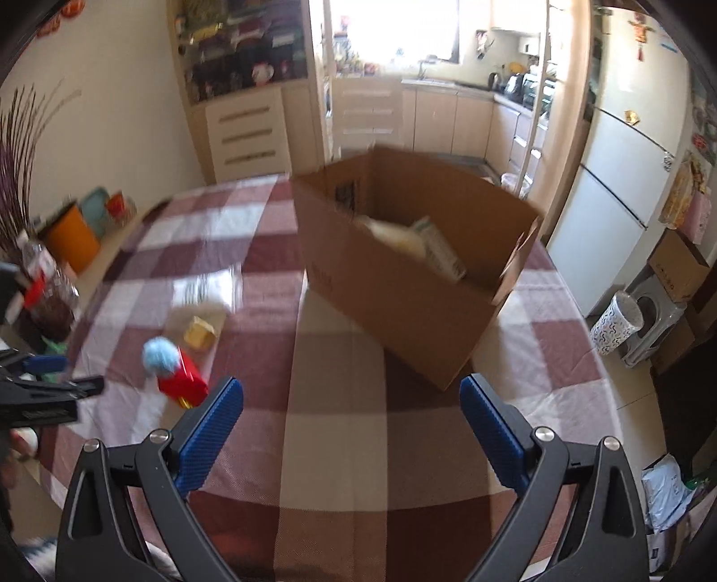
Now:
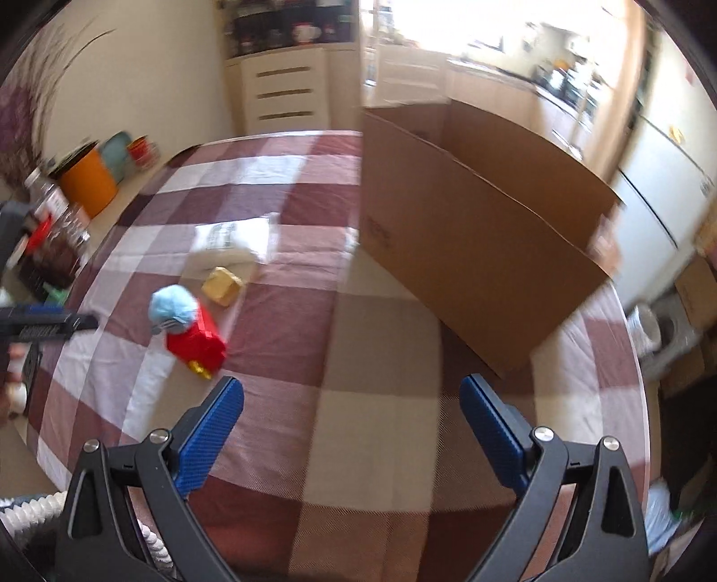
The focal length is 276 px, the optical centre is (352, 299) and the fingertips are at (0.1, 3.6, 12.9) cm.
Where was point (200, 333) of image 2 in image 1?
[185, 376]
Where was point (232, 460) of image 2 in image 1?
[220, 477]
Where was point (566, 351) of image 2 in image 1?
[510, 357]
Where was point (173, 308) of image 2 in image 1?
[161, 356]
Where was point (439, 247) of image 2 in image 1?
[366, 290]
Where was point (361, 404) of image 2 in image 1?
[319, 423]
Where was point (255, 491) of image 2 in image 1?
[240, 501]
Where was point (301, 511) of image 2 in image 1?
[279, 515]
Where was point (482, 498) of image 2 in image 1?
[433, 497]
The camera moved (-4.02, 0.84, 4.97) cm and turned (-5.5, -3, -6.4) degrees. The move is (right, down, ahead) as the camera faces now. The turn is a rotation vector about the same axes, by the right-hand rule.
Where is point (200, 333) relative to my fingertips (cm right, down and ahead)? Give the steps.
Same point in image 1: (185, 376)
Lens distortion: too large to triangulate
Depth by eye ≈ 20.7 cm
Right of the camera ≈ -12.8 cm
Down from the camera ≈ 2.9 cm
From the fingertips = (right, down, depth) - fingertips = (-12.8, 2.9, 20.7) - (0.1, 3.6, 12.9) = (-12.9, -0.7, 7.8) cm
Would closing now pinch that exact spot? no
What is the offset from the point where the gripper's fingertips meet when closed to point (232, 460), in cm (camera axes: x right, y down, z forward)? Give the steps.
Same point in image 1: (220, 477)
Lens distortion: too large to triangulate
Depth by eye ≈ 19.3 cm
Right of the camera ≈ -10.3 cm
Down from the camera ≈ 14.0 cm
From the fingertips = (right, down, depth) - fingertips = (-10.3, 14.0, 19.3) - (0.1, 3.6, 12.9) = (-10.4, 10.4, 6.4) cm
Would closing now pinch that exact spot? no
